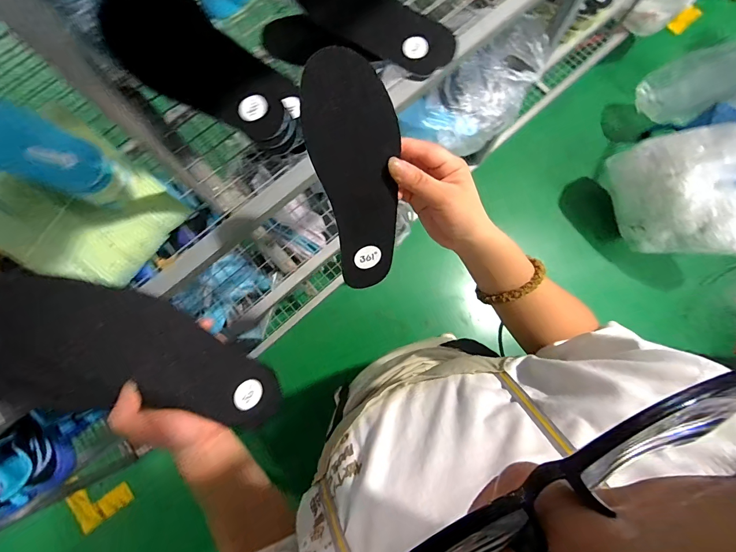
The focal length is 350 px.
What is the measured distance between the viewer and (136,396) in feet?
0.914

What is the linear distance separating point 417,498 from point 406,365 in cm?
26.4

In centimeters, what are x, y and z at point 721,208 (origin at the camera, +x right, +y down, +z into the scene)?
(104.4, -19.9, 104.0)

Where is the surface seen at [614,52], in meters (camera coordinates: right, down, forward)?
(0.958, -0.871, 1.368)

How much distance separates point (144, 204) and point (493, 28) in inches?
19.36

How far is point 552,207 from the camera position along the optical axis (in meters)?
1.425

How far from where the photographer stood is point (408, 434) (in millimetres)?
274

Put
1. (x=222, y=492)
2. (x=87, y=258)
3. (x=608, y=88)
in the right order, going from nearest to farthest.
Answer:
(x=222, y=492) → (x=87, y=258) → (x=608, y=88)

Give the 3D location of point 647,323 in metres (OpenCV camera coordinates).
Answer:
(1.138, 0.191, 1.430)

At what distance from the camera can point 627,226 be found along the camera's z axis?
1280mm

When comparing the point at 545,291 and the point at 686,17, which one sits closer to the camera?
the point at 545,291

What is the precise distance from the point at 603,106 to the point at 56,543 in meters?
2.479

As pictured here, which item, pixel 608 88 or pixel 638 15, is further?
pixel 608 88

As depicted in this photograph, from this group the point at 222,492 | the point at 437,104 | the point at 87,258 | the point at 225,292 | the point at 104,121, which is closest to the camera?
the point at 222,492

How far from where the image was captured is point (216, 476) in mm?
331

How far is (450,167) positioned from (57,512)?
157.3 centimetres

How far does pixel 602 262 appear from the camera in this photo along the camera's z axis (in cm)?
138.5

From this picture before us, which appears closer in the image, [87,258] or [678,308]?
[87,258]

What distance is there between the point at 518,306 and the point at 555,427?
146 mm

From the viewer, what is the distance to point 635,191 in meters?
1.182

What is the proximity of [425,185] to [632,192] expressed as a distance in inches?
49.27

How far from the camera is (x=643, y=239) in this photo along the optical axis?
125.2 centimetres

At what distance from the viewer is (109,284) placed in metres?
0.379
